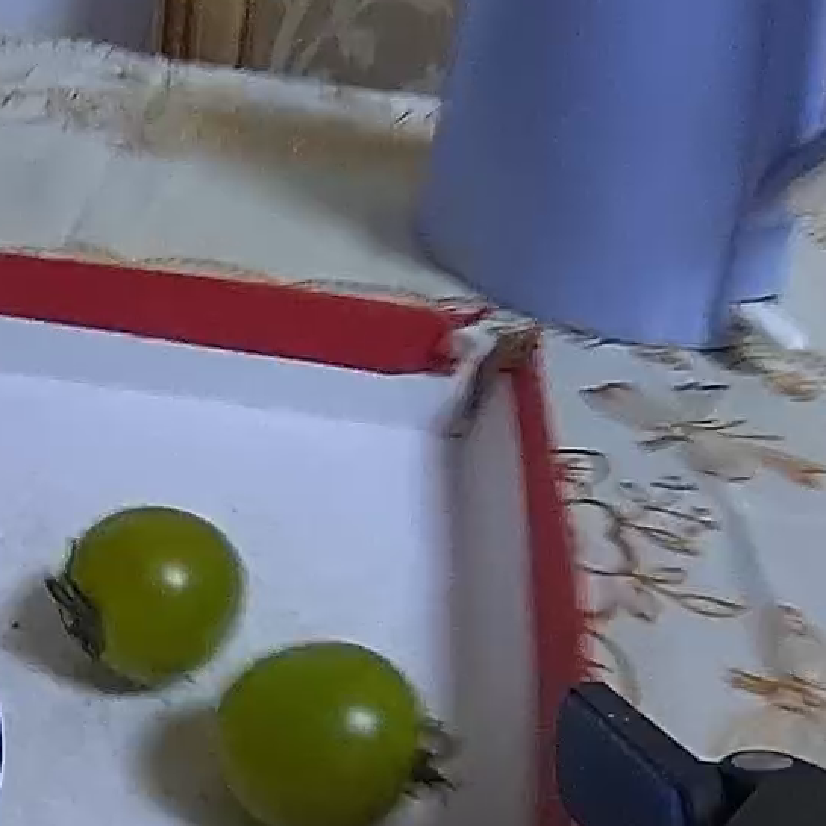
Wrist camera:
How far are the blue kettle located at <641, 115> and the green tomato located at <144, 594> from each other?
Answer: About 0.240 m.
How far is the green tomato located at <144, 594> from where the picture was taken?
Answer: I'd estimate 0.200 m.
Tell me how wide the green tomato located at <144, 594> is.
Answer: I'd say 0.032 m.
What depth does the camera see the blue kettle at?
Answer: It's 0.344 m away.
